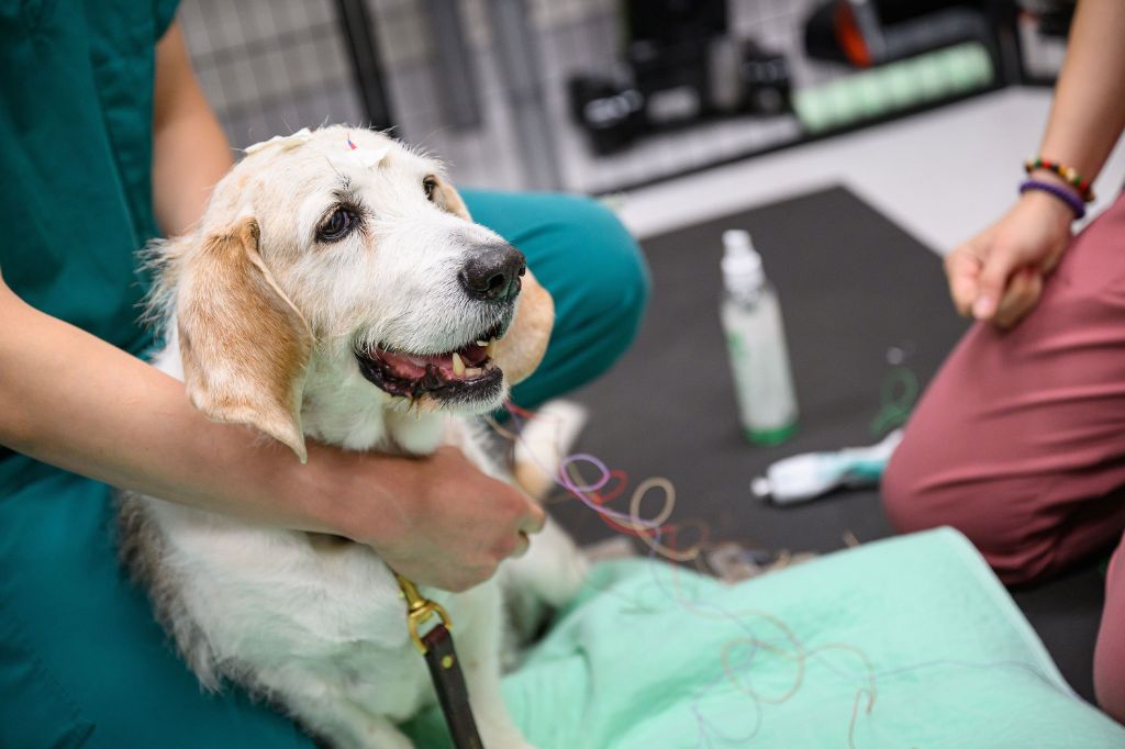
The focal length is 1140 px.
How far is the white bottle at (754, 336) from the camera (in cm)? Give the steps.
Opposite edges: (734, 229), (776, 444)
Real span ≈ 32.8 cm
Apparent span = sqrt((776 - 734)^2 + (444 - 229)^2) = 219 px
Depth = focal length * real span / apparent span = 1140 * 32.8 / 219 = 170.7 cm
